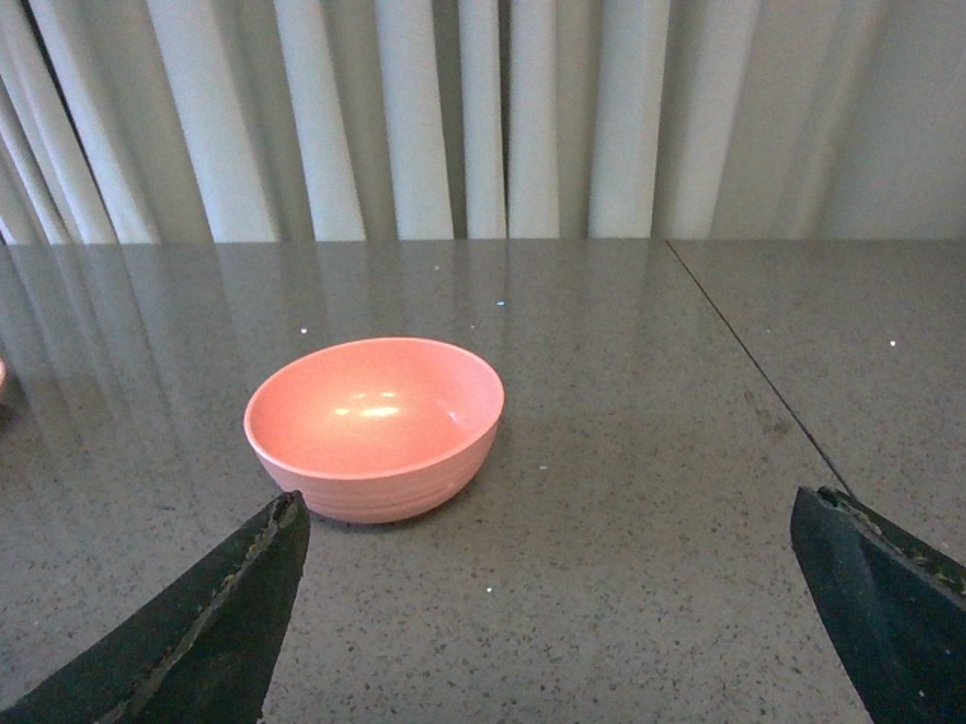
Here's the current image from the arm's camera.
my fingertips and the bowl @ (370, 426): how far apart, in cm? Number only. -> 28.8
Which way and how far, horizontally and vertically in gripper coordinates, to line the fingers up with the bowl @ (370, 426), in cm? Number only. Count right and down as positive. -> -8.0, 15.0
